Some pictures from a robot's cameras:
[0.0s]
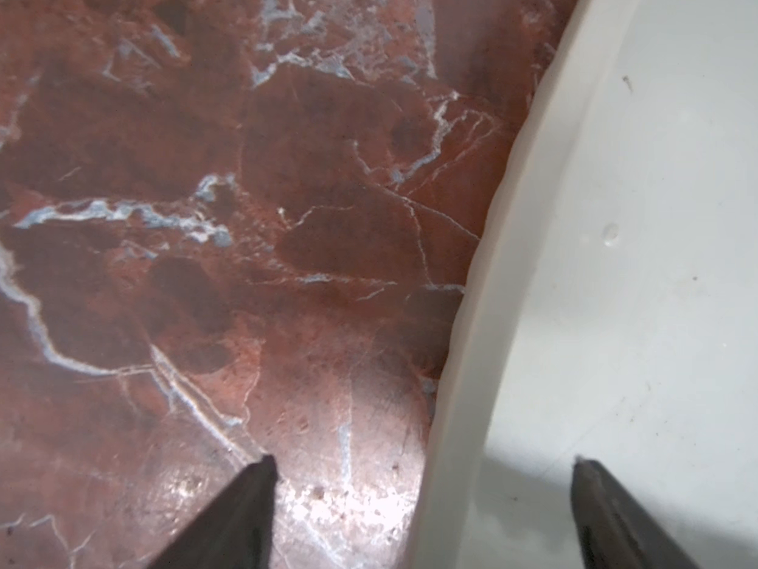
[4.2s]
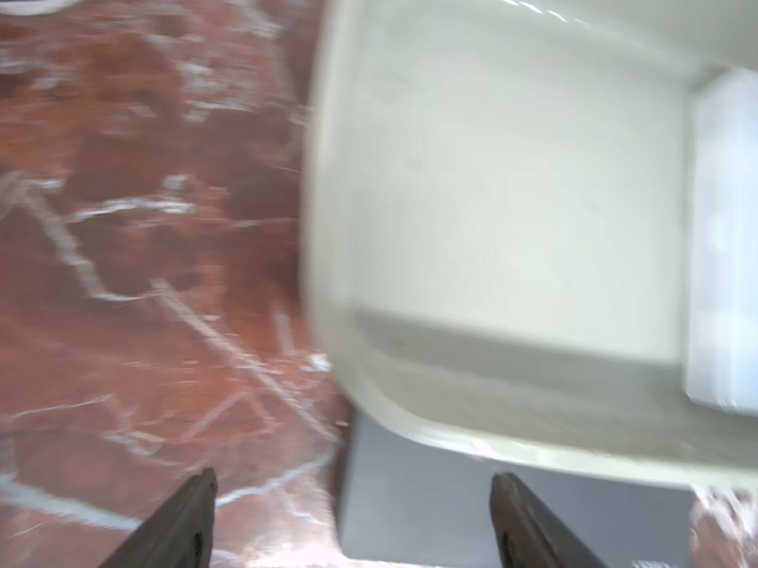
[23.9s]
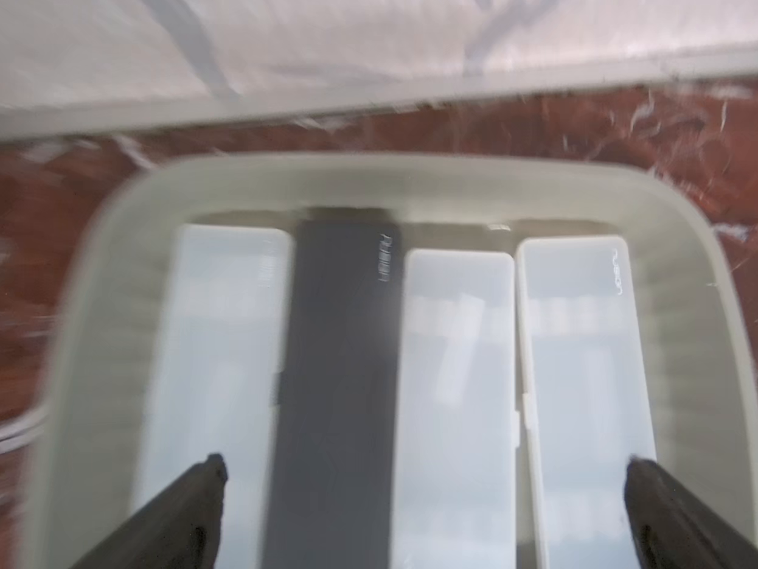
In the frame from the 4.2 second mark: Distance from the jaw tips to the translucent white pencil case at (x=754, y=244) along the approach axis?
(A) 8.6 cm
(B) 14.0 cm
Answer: B
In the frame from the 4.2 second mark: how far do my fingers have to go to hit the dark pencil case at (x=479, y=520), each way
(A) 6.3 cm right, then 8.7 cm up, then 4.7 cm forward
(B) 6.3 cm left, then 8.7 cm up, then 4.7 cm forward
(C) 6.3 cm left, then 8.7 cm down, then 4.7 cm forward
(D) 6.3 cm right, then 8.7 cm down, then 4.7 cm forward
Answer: D
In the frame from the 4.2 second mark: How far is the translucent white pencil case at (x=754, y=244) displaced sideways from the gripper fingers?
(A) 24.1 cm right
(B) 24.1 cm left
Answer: A
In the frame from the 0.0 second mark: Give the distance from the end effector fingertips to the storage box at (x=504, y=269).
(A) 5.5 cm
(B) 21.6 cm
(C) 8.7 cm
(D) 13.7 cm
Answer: A
